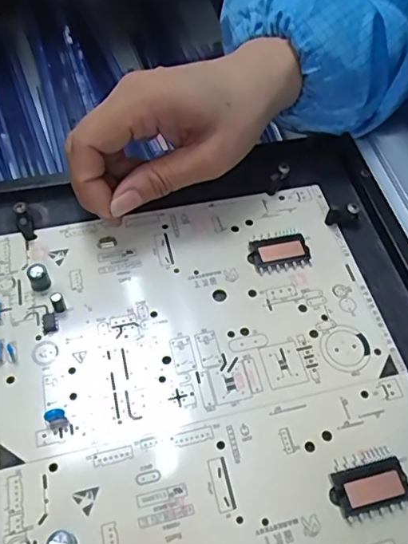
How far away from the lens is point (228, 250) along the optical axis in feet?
1.030

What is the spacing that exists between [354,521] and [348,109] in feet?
0.753

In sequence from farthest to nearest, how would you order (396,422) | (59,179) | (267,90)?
(59,179), (267,90), (396,422)

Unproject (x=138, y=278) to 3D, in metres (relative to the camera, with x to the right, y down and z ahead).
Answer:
(-0.037, 0.004, 0.301)

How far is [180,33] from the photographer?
1.890 feet

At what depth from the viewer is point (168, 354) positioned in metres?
0.279

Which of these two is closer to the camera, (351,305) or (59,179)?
(351,305)

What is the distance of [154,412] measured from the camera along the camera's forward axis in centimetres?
26.1

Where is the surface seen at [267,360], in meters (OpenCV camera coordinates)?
(0.033, 0.046, 0.278)

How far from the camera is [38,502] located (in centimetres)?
23.9

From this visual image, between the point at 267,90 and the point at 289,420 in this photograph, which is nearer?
the point at 289,420

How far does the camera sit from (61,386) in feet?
0.876

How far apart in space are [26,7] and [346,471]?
475mm

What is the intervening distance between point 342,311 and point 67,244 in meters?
0.162

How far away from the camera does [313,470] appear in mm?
250

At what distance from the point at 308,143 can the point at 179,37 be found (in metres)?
0.299

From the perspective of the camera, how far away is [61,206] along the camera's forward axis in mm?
329

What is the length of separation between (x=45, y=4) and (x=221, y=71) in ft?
1.018

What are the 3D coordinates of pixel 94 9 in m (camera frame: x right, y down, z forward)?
(-0.118, -0.284, 0.571)

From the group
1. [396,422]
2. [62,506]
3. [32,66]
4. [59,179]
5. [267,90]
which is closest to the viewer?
[62,506]

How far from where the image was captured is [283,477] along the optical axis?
24.8cm

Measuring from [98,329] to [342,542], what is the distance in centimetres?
15.2

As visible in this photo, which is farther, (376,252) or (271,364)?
(376,252)
